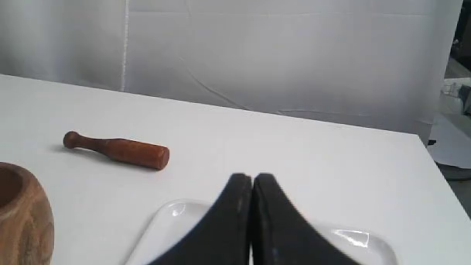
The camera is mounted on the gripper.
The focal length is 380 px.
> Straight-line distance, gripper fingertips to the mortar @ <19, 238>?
21.0 centimeters.
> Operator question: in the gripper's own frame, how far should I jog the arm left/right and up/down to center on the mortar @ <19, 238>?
15.1 centimeters left / 9.3 centimeters down.
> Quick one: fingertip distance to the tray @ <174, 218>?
33.2 centimeters.
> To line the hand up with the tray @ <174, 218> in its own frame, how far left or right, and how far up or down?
8.0 centimeters left / 18.6 centimeters down.
